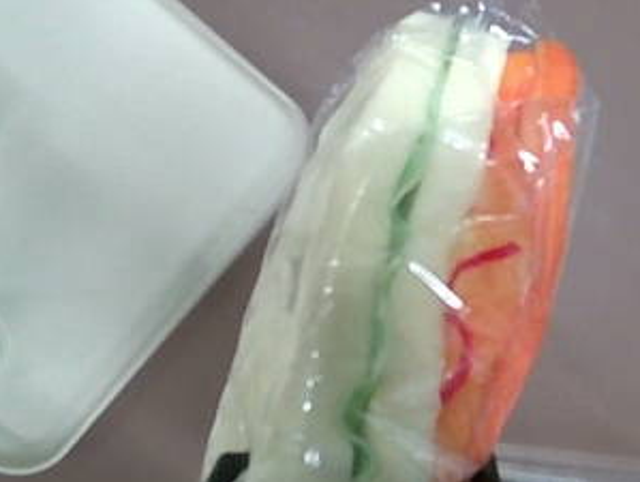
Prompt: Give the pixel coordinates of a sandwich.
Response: (401,333)

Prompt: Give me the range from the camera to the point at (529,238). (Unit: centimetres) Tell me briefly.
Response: That's 15.3 centimeters.

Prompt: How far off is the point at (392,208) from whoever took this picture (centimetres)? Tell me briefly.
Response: Approximately 14.9 centimeters.

